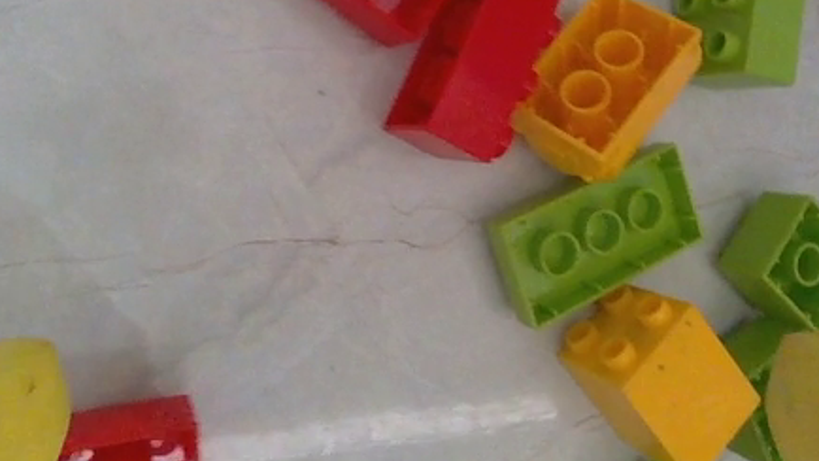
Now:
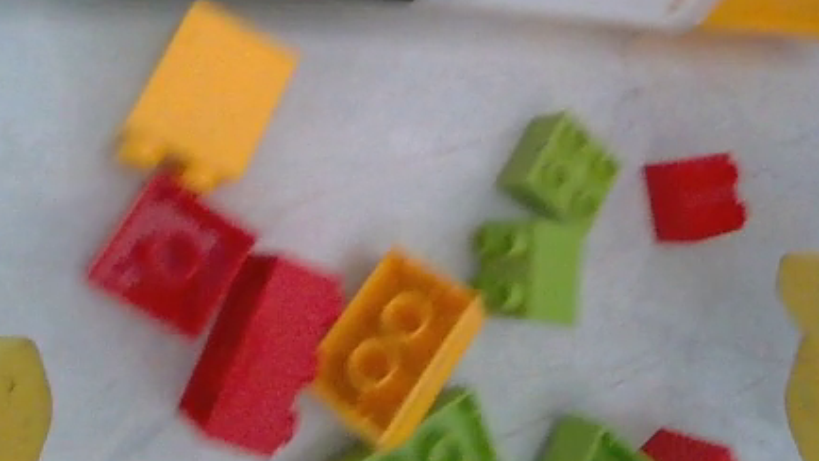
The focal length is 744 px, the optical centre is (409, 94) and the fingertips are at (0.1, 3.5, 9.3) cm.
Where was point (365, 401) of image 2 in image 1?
[576, 126]
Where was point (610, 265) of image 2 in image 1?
[815, 49]
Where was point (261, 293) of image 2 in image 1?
out of view
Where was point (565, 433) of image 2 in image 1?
[764, 205]
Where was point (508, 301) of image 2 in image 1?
[723, 51]
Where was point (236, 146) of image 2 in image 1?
out of view
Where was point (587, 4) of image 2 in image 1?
out of view
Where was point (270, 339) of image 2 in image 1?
[492, 42]
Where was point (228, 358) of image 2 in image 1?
[449, 59]
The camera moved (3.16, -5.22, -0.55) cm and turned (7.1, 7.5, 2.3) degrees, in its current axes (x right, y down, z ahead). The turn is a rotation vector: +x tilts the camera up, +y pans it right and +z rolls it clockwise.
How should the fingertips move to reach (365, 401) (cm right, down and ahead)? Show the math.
Same point in image 1: (576, 126)
Lens distortion: small
With the camera's turn undone = (576, 126) rotated by (-7.1, -7.5, -2.3) degrees = (480, 213)
Shift in y = 213 - 401 = -188 px
Pixels from centre = 213 - 94 = 119 px
Depth = (focal length * move down - pixels from centre * move ahead) / shift = (744 * (-5.22) - 119 * (-0.55)) / (-188) = (-3883.68 - (-65.45)) / (-188) = -3818.23 / (-188) = 20.3 cm
Right of the camera = (x - centre x) * depth / focal length = (365 - 409) * 20.3 / 744 = -1.2 cm
Down from the camera = (y - centre y) * depth / focal length = (401 - 94) * 20.3 / 744 = 8.4 cm
Offset = (right, down, depth) - fingertips = (-1.2, 8.4, 20.3) - (0.1, 3.5, 9.3) = (-1.3, 4.9, 11.0) cm
Would closing now pinch that exact spot? no
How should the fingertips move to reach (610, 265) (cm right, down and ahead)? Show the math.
Same point in image 1: (815, 49)
Lens distortion: small
With the camera's turn undone = (815, 49) rotated by (-7.1, -7.5, -2.3) degrees = (696, 128)
Shift in y = 128 - 265 = -137 px
Pixels from centre = 128 - 94 = 34 px
Depth = (focal length * move down - pixels from centre * move ahead) / shift = (744 * (-5.22) - 34 * (-0.55)) / (-137) = (-3883.68 - (-18.7)) / (-137) = -3864.98 / (-137) = 28.2 cm
Right of the camera = (x - centre x) * depth / focal length = (610 - 409) * 28.2 / 744 = 7.6 cm
Down from the camera = (y - centre y) * depth / focal length = (265 - 94) * 28.2 / 744 = 6.5 cm
Offset = (right, down, depth) - fingertips = (7.6, 6.5, 28.2) - (0.1, 3.5, 9.3) = (7.5, 3.0, 18.9) cm
Would closing now pinch that exact spot? no
